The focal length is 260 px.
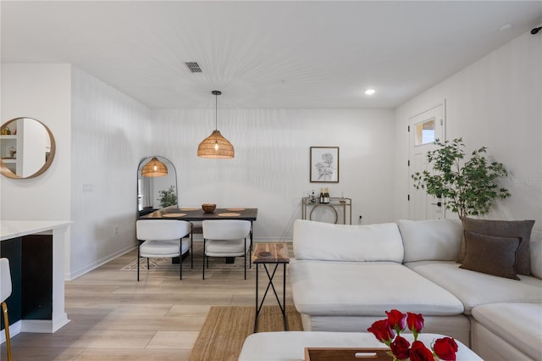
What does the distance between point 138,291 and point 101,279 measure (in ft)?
2.39

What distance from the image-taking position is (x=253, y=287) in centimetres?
306

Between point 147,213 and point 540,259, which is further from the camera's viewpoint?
point 147,213

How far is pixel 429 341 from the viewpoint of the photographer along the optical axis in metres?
1.29

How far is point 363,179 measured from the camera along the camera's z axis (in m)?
5.43

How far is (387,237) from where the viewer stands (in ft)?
8.49

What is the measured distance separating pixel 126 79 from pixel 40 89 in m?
1.02

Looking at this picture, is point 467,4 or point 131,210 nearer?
point 467,4

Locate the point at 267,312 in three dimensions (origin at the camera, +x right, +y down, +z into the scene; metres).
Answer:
(-0.04, 1.28, 2.48)

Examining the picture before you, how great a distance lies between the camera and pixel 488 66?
2992mm

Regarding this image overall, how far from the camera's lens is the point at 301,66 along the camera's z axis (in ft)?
11.0

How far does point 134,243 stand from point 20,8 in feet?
12.2

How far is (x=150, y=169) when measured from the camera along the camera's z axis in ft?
15.7

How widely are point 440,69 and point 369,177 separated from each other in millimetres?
2454

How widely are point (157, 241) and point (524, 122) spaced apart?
438 cm

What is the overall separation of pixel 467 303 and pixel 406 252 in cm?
85

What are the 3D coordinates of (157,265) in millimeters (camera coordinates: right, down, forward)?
(-1689, 1262, 3801)

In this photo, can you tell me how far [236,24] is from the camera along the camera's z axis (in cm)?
245

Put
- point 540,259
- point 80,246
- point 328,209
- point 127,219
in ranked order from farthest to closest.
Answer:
point 328,209 > point 127,219 > point 80,246 > point 540,259

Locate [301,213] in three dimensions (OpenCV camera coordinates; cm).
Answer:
(65, 71, 540)

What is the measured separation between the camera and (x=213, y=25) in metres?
2.48

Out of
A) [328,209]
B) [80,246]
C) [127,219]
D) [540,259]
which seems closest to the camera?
[540,259]
